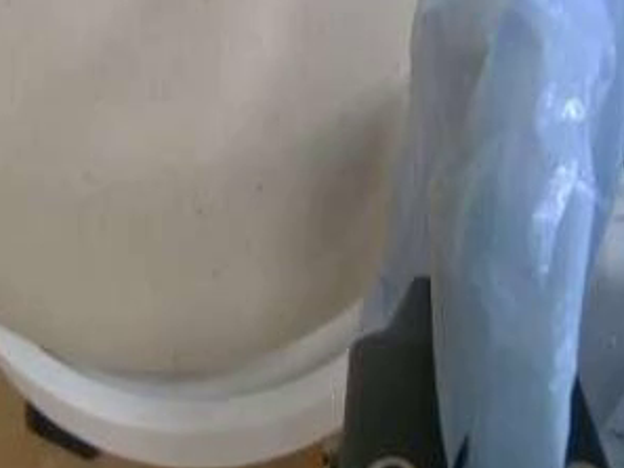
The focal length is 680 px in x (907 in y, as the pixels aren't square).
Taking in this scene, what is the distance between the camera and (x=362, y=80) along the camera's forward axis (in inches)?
9.69

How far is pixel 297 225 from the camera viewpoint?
0.280m

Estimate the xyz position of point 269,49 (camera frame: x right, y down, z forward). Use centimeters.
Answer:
(-1.2, -4.3, 22.2)

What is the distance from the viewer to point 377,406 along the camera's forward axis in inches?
4.13

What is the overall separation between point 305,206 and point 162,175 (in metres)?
0.057

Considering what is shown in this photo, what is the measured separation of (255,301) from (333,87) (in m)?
0.094

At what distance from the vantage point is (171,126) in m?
0.233

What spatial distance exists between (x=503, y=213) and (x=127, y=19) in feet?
0.482

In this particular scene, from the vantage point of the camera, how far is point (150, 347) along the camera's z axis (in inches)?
12.82

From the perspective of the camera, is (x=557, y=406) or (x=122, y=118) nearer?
(x=557, y=406)

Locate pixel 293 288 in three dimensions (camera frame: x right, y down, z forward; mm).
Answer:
(-7, 19, 313)

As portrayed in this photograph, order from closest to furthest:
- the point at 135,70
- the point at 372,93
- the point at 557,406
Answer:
the point at 557,406 < the point at 135,70 < the point at 372,93

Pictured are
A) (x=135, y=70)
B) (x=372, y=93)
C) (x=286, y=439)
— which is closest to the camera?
(x=135, y=70)

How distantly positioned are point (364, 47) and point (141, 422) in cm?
25.5

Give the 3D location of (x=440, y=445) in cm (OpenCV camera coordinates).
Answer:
(1.9, 2.4, 9.8)

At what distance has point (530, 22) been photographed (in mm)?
95

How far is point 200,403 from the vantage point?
1.359 ft

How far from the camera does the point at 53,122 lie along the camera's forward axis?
22.8 centimetres

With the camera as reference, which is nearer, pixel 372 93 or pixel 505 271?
pixel 505 271

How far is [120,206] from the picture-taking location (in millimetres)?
254

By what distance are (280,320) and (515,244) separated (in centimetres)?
24.6

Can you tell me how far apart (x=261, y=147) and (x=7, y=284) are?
0.126m
